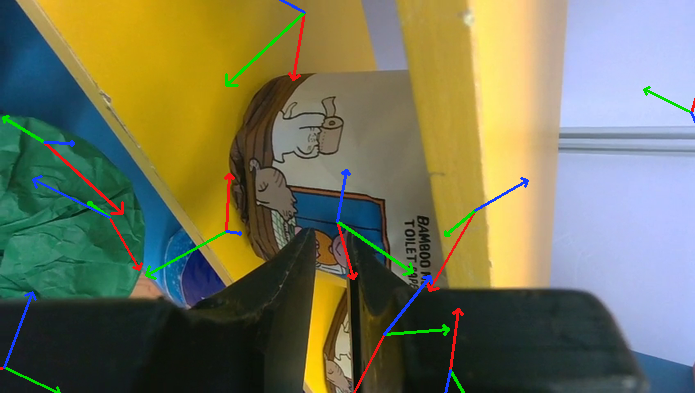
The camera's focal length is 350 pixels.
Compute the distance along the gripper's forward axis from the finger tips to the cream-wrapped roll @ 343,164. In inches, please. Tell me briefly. 0.7 inches along the approach axis.
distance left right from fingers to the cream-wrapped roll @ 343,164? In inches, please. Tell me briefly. Approximately 0.2 inches to the right.
